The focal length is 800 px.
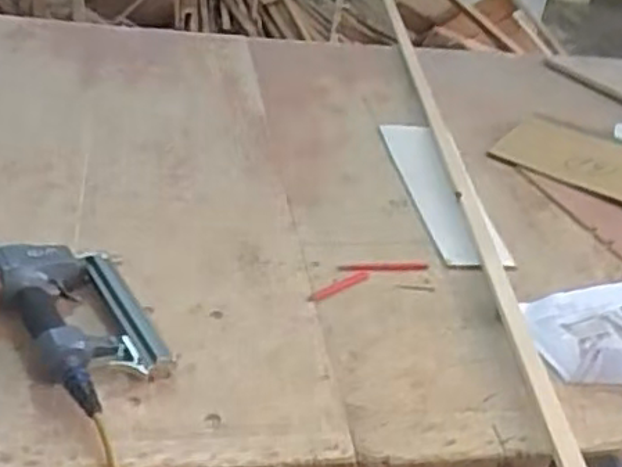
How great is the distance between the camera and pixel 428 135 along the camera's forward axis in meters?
1.50

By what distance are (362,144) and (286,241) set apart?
0.999 feet

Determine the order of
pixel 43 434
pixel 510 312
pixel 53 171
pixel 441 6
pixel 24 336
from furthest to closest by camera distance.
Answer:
pixel 441 6, pixel 53 171, pixel 510 312, pixel 24 336, pixel 43 434

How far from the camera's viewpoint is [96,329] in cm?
92.7

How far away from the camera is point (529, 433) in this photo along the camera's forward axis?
2.818 feet

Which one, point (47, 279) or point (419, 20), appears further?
point (419, 20)

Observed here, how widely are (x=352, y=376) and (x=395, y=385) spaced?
5.1 cm

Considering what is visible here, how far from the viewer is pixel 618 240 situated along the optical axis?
121.5 centimetres

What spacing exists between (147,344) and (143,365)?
3.2 centimetres

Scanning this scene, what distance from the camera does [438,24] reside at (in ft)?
7.42

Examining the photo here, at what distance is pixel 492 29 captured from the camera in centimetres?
221.2

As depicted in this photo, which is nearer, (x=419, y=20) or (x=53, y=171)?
(x=53, y=171)

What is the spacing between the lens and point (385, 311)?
101.9 centimetres

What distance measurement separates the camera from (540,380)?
929mm

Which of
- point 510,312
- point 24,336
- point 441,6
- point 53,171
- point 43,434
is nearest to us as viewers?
point 43,434

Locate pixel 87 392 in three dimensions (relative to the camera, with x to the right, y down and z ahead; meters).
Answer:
(-0.226, 0.162, 0.820)

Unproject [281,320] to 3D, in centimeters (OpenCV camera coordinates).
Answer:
(-3.6, 10.9, 99.9)

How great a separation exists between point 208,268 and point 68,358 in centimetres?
26.9

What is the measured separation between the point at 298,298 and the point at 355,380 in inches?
6.52

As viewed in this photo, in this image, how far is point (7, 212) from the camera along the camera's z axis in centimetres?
121.3

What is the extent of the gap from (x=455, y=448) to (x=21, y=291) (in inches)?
20.54

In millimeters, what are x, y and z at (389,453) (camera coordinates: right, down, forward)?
(82, 229, 827)

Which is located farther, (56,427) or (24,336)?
(24,336)
